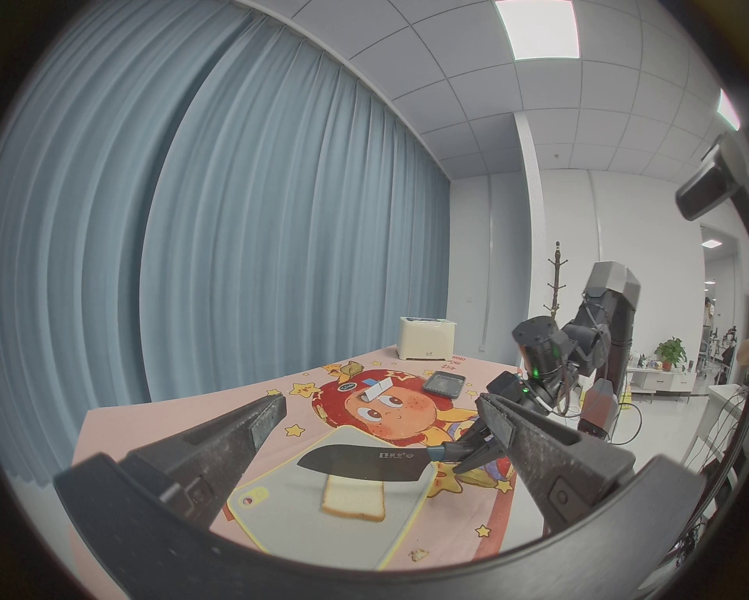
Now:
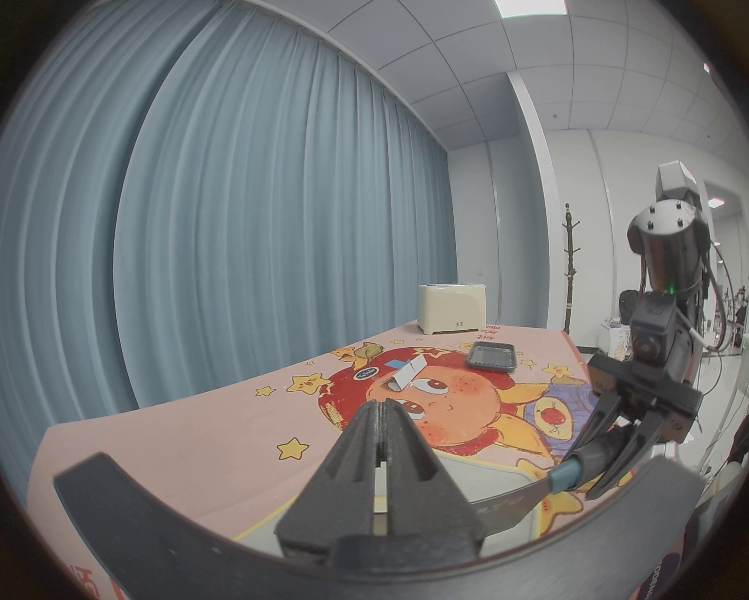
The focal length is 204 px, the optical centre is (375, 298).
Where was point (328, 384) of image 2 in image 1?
[319, 392]
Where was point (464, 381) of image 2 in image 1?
[416, 400]
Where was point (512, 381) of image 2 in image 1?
[451, 405]
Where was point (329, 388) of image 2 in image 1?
[319, 395]
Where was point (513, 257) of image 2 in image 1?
[501, 287]
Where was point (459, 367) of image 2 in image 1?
[416, 390]
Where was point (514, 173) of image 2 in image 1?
[511, 207]
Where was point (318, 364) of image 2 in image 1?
[312, 375]
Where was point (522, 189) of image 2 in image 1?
[517, 223]
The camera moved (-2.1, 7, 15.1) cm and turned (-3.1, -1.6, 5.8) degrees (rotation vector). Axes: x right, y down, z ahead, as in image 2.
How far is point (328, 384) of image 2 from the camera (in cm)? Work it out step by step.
In image 1: (319, 392)
Lens distortion: small
Corrected for the turn = (319, 392) rotated by (3.1, 1.6, -5.8) degrees = (335, 383)
Shift in x = 335 − 328 = 7 px, too small to triangulate
Depth by eye ≈ 35.4 cm
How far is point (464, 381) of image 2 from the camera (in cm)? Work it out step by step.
In image 1: (416, 400)
Lens distortion: too large to triangulate
Depth by eye ≈ 34.0 cm
